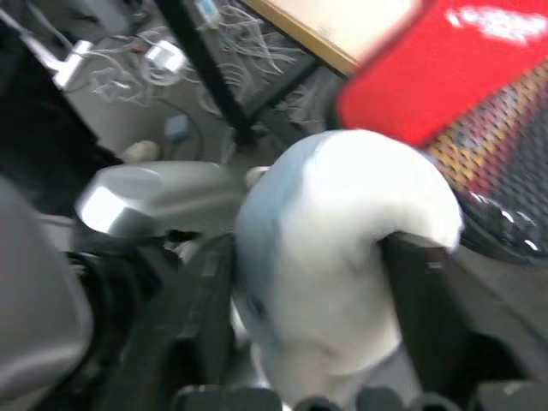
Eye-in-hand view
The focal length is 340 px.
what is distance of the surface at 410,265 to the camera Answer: 82 millimeters
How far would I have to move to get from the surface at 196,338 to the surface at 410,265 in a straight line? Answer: 52 millimeters
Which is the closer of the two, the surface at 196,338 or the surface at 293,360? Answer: The surface at 196,338
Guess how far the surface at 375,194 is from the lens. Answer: 87 millimeters
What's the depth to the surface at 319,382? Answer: 99 millimeters
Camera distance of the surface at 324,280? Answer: 88 millimeters
